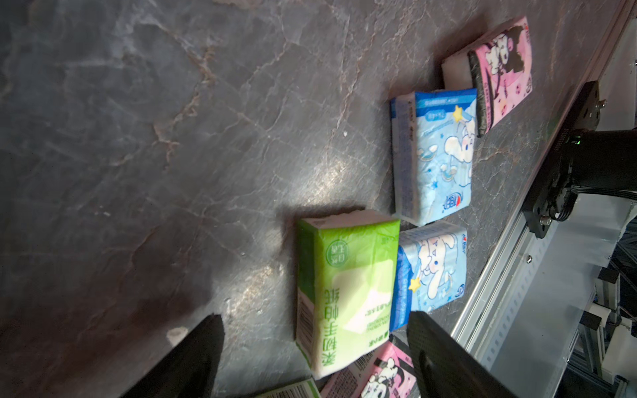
fingertip distance (the blue packet located at column 430, row 272):
9 cm
the green packet located at column 348, row 293 left-right relation to gripper:
right
